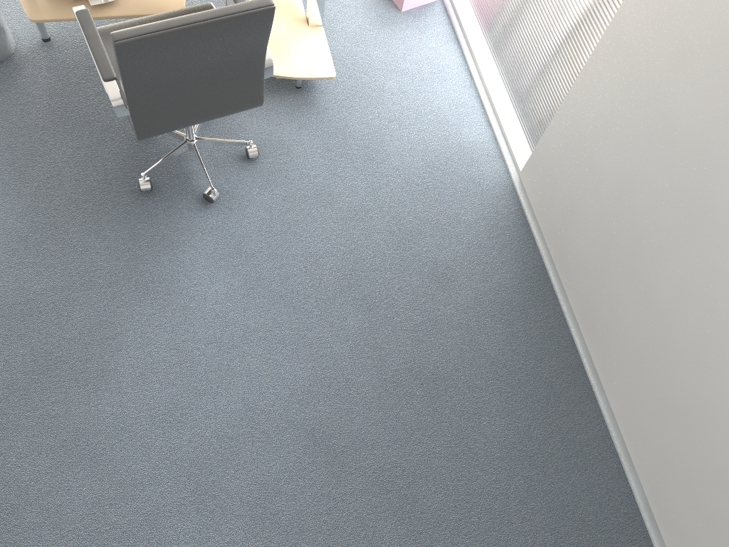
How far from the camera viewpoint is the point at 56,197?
2681 millimetres

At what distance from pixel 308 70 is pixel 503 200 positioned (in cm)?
111

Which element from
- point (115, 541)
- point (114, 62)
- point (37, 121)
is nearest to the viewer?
point (115, 541)

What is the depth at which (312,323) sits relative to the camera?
258 centimetres

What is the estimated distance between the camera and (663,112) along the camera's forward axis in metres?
2.04

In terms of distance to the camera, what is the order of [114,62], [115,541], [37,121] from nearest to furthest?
[115,541] < [114,62] < [37,121]

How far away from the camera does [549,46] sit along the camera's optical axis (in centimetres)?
275

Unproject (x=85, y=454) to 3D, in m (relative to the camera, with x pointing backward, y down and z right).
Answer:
(-2.24, 0.64, -0.99)

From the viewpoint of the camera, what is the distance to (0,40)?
9.46 feet

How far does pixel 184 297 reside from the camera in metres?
2.56

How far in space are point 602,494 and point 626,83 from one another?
60.1 inches

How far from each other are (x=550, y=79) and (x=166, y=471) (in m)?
2.24

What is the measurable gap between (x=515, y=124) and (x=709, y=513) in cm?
191

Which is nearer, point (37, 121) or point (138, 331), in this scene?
point (138, 331)

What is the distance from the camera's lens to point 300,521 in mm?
2241

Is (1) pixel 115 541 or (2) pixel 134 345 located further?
(2) pixel 134 345

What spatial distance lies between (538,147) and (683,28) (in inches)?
37.6

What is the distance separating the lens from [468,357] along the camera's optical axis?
2.61 meters

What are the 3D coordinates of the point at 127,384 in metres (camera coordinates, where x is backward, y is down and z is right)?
(-2.37, 0.42, -0.89)

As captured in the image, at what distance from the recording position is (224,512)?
2.22 m

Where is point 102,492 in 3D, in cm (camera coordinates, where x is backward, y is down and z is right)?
(-220, 76, -91)

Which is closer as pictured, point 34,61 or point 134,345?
point 134,345

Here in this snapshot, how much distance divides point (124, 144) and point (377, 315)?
1.38 metres
